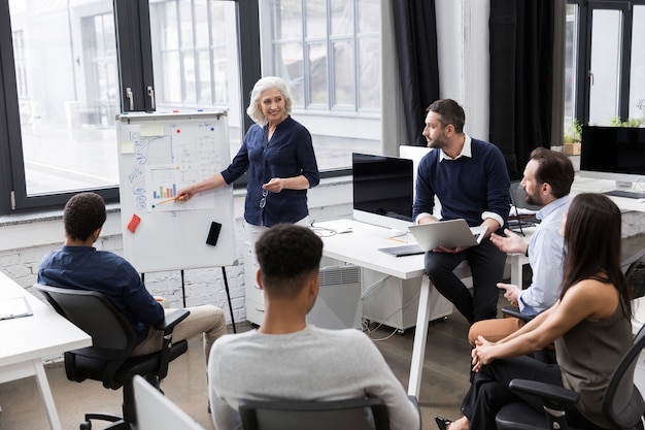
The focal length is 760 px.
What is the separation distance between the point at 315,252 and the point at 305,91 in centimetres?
370

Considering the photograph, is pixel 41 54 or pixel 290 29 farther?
pixel 290 29

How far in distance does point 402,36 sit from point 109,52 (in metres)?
1.89

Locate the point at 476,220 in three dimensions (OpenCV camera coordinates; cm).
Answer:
(77, 3, 377)

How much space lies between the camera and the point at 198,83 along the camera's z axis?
4.83m

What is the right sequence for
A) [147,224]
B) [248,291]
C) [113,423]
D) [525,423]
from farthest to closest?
[248,291] > [147,224] > [113,423] > [525,423]

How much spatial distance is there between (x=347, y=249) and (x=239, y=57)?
5.58 ft

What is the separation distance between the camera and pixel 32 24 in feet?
13.5

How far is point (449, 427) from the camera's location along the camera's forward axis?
116 inches

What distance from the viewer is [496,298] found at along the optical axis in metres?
3.56

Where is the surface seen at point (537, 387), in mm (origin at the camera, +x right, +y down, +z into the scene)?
(610, 489, 2150)

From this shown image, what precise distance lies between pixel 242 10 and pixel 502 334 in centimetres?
283

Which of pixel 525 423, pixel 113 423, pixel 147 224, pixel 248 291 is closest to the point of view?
pixel 525 423

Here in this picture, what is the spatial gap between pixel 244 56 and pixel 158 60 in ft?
1.88

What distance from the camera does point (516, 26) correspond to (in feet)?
18.0

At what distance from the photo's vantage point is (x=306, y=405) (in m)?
1.67

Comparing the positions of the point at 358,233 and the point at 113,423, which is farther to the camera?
the point at 358,233

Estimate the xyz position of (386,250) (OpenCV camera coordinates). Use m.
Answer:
(0.32, 0.17, 3.74)

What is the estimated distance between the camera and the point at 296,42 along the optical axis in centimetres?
525

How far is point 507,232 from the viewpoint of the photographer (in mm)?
3457

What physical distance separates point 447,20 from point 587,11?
2119 millimetres

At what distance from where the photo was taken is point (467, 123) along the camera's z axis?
5.40 meters

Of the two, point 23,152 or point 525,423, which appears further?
point 23,152
